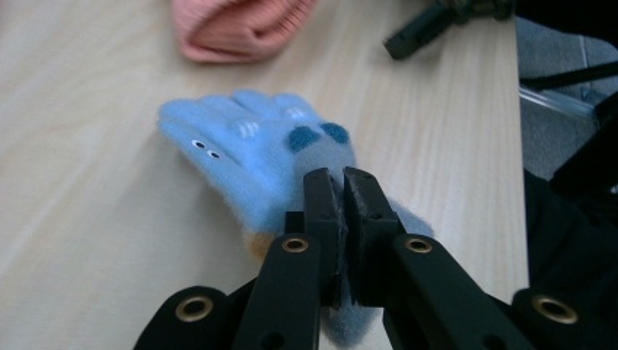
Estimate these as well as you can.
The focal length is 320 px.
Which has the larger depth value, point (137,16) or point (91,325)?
Point (137,16)
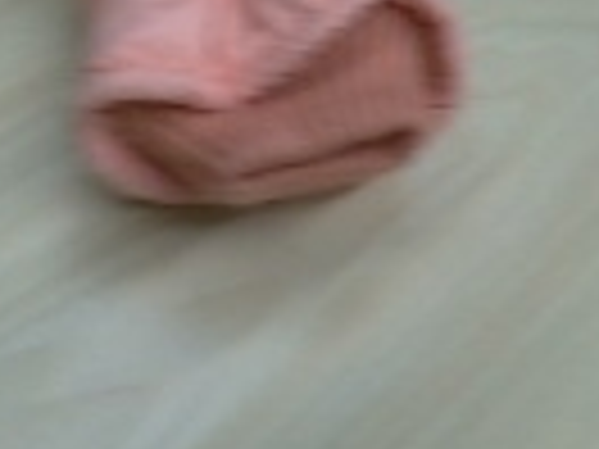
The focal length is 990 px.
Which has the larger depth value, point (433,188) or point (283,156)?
Point (433,188)
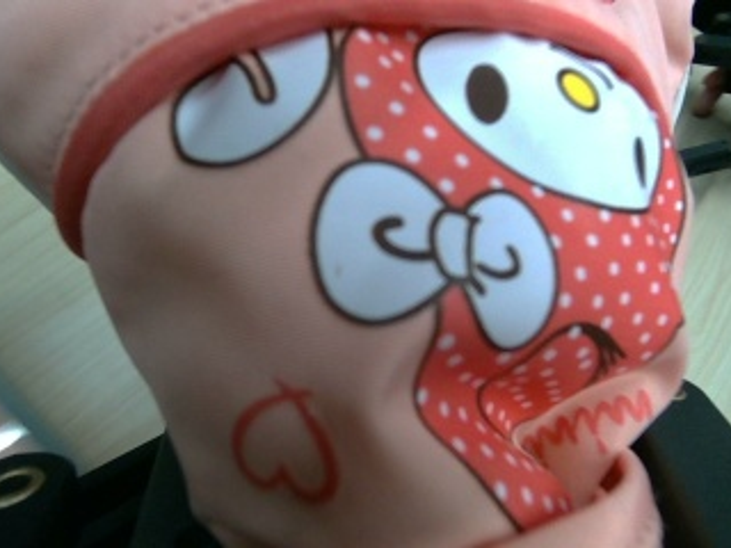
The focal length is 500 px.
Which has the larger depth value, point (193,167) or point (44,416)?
Point (44,416)
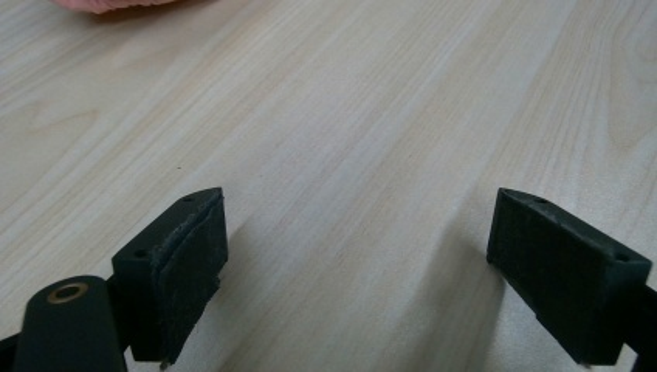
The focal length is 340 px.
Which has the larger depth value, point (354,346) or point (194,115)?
Point (194,115)
